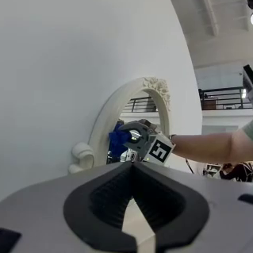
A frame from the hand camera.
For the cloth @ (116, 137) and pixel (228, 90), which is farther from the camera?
Pixel (228, 90), it's more distant.
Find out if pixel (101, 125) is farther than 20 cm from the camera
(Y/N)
Y.
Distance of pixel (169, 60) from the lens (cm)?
Pixel (169, 60) sits about 79.9 cm away.
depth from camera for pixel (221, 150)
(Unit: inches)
13.8 in or so.
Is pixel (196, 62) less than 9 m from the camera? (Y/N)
Y.
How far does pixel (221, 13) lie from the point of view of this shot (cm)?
Around 250.7 cm.
